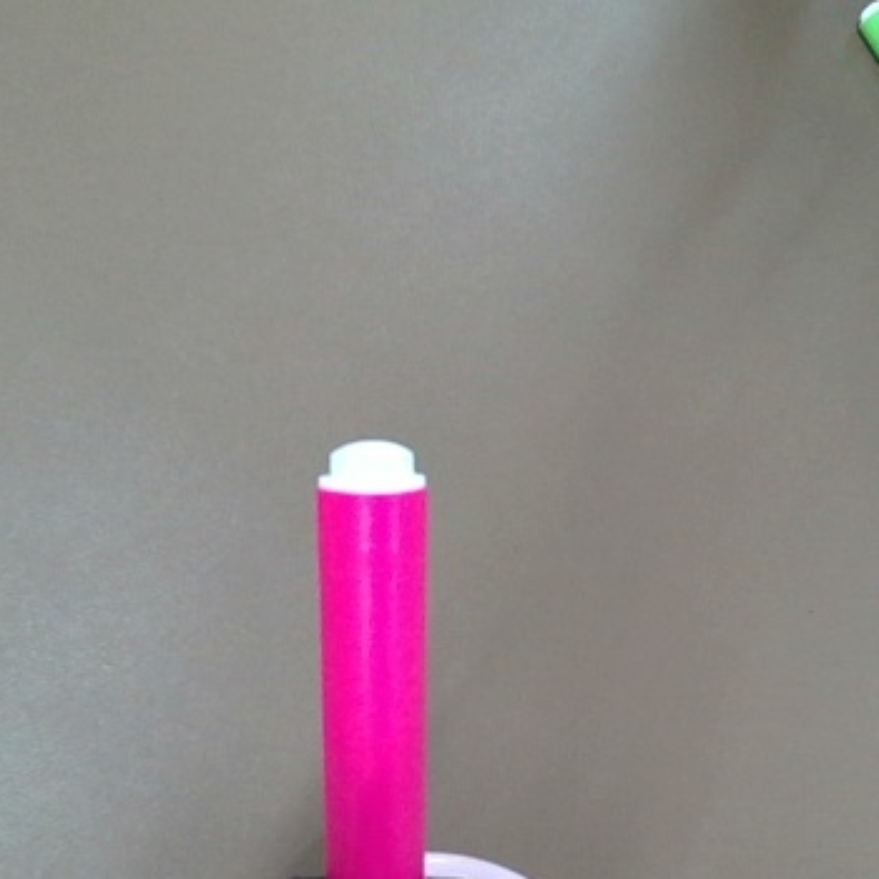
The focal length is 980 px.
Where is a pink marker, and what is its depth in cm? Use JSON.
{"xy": [372, 490], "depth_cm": 12.3}
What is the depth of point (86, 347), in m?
0.30
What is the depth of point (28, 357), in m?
0.29
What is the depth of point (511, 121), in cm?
38.8
